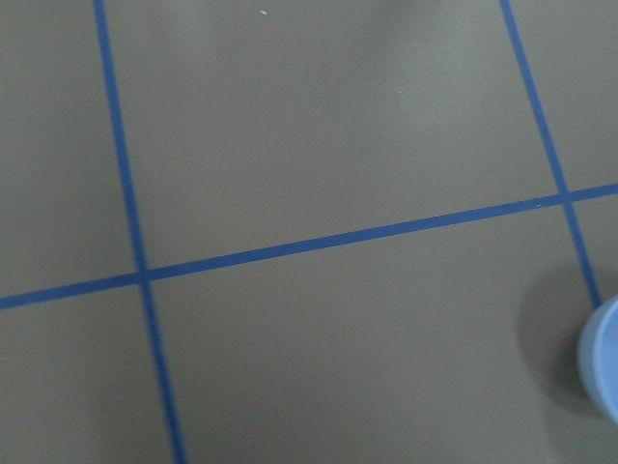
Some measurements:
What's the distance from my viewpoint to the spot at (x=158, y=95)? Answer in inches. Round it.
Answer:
16
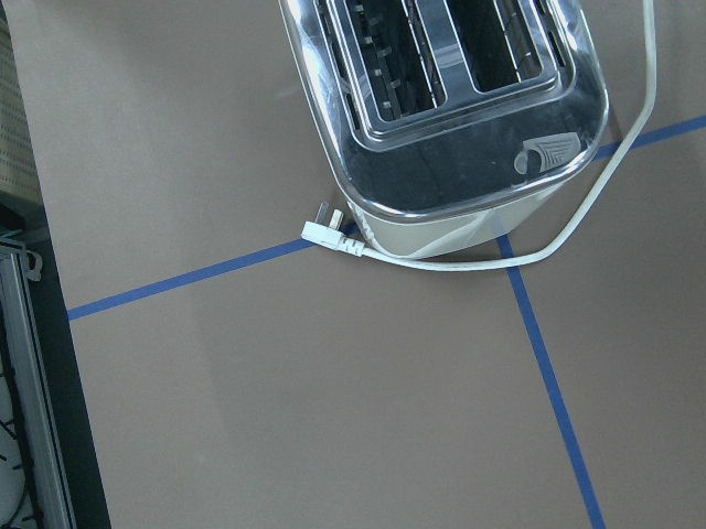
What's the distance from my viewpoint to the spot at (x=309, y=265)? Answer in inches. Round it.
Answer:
18
